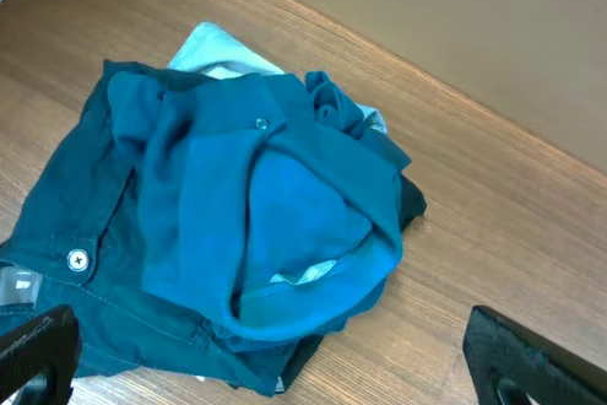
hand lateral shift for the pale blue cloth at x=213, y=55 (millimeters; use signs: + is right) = -62
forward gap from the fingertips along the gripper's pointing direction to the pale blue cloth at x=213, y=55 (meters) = 0.35
